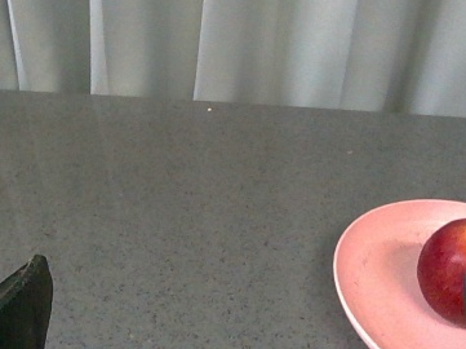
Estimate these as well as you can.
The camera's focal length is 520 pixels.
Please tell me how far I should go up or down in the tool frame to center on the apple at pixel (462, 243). 15.9 centimeters down
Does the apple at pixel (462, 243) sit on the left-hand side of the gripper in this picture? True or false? false
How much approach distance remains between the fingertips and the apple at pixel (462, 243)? 21.3 centimeters
